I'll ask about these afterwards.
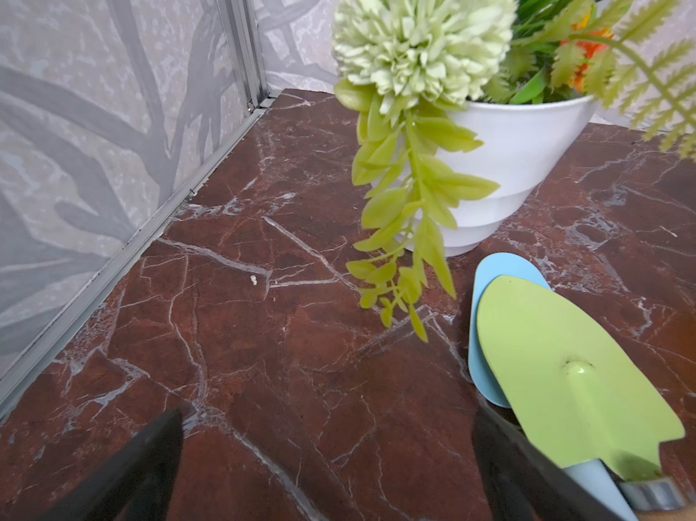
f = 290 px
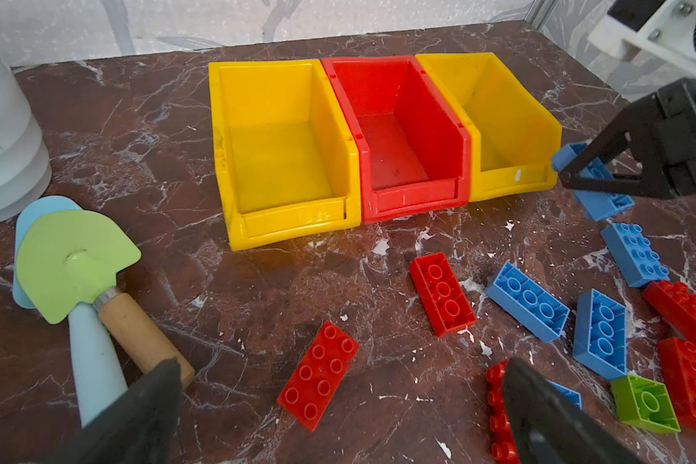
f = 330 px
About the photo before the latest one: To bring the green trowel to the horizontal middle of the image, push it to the left.
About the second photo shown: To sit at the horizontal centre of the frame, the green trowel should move right.
